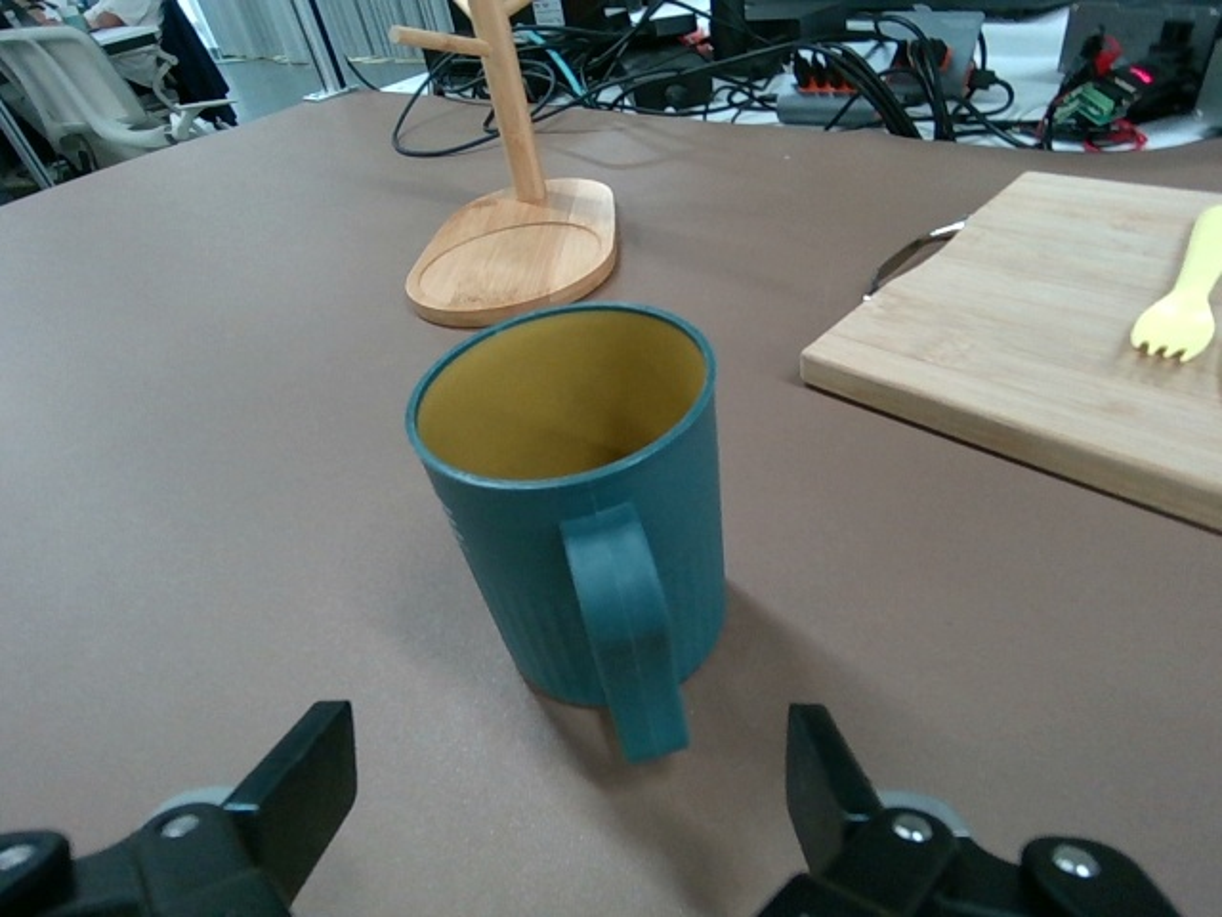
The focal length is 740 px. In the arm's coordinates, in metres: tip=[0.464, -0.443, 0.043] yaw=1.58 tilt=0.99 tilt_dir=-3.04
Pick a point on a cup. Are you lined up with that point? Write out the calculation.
Cup: pixel (562, 430)
Where the gripper would land, going straight down: (608, 845)
Error right in the picture ≈ -0.005 m
Error up in the picture ≈ 0.112 m
Picture right, in the arm's axes = (cos(yaw), sin(yaw)) = (cos(1.58), sin(1.58)) = (-0.009, 1.000)
Picture up, in the arm's axes = (-sin(yaw), cos(yaw)) = (-1.000, -0.009)
Move = error right * picture right + error up * picture up = -0.005 * (-0.009, 1.000) + 0.112 * (-1.000, -0.009) = (-0.112, -0.006) m
Goal = tip + move = (0.464, -0.443) + (-0.112, -0.006) = (0.352, -0.449) m
Distance to move = sqrt((-0.112)^2 + (-0.006)^2) = 0.112 m
Lined up (within 0.02 m)? 0.112 >= 0.02, so no
